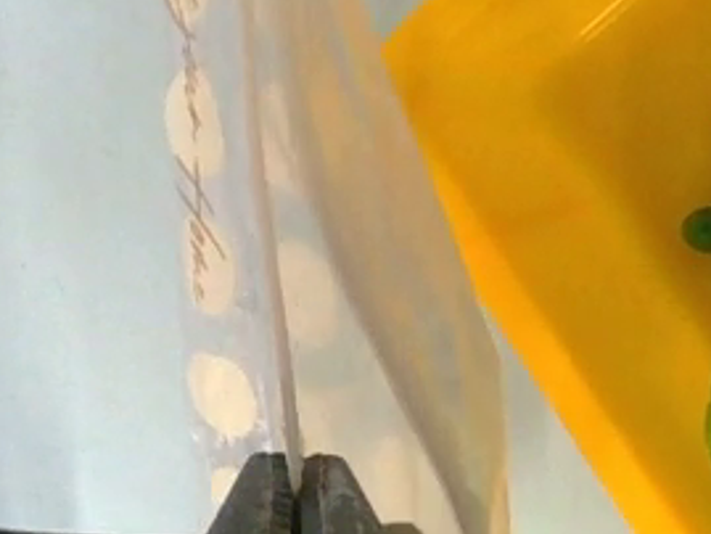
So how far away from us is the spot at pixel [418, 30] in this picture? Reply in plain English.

Close to 0.256 meters.

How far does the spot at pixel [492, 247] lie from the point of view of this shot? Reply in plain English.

0.254 meters, roughly.

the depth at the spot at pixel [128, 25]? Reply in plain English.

Roughly 0.385 meters.

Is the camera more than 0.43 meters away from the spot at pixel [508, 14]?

no

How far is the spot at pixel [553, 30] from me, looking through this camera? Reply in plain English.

Roughly 0.283 meters.

